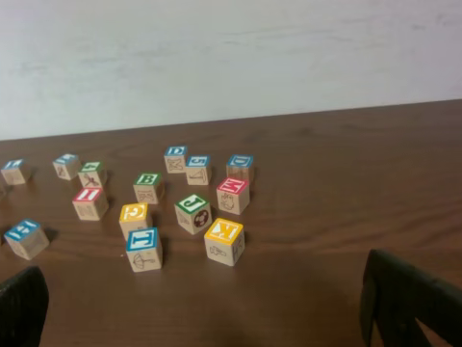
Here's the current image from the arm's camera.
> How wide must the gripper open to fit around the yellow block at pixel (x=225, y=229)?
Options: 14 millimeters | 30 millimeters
30 millimeters
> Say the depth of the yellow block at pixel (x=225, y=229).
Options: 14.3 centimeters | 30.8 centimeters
30.8 centimeters
